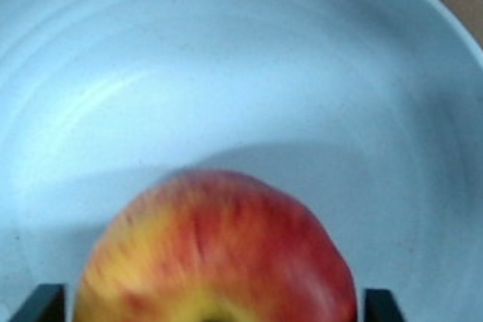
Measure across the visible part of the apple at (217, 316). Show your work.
Physical size ≈ 6.7 cm
Opposite edges: (74, 316), (356, 316)
Size in pixels = 356 - 74 = 282 px
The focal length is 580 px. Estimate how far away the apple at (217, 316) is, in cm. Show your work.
Depth = focal length · physical size / size in pixels = 580 · 6.7 / 282 = 13.8 cm
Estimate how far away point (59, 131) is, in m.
0.18
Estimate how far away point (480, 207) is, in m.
0.18
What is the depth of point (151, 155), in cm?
18.3
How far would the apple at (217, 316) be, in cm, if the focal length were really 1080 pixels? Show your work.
Depth = focal length · physical size / size in pixels = 1080 · 6.7 / 282 = 25.7 cm
